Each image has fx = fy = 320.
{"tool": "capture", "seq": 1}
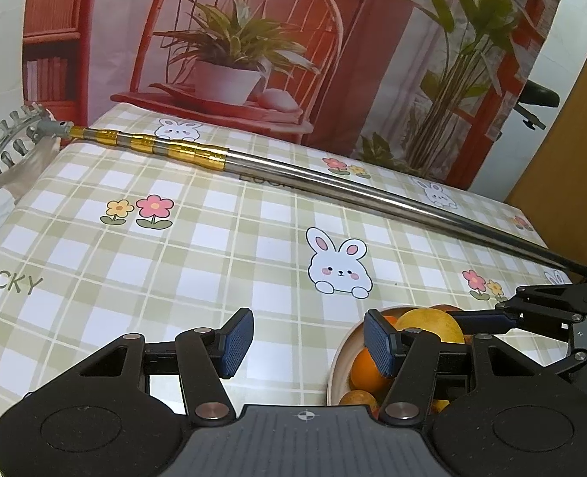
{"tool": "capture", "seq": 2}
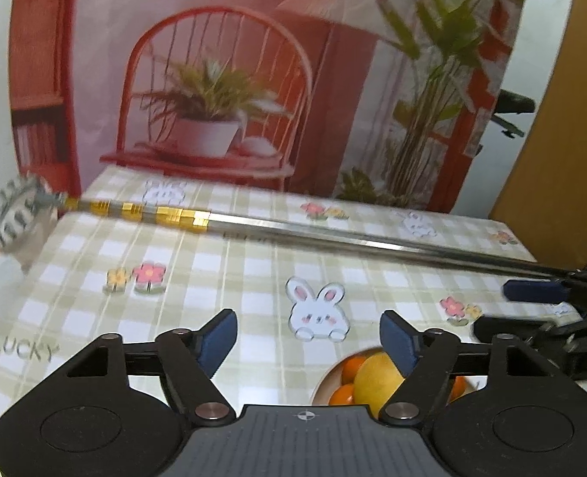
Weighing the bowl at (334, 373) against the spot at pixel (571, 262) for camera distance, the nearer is the bowl at (334, 373).
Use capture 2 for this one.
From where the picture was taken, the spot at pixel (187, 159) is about 671 mm away.
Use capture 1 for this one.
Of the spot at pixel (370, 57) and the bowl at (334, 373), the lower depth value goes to the bowl at (334, 373).
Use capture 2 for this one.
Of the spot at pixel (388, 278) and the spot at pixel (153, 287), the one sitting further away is the spot at pixel (388, 278).
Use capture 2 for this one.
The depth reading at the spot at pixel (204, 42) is 521 mm.
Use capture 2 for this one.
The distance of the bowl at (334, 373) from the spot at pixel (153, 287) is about 215 mm.
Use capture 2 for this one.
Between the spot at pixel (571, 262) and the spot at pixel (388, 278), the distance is 539 mm.
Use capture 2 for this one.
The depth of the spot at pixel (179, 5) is 462 mm.
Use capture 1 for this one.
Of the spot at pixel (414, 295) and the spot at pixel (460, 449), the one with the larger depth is the spot at pixel (414, 295).
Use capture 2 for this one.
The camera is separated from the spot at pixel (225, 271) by 384 mm.
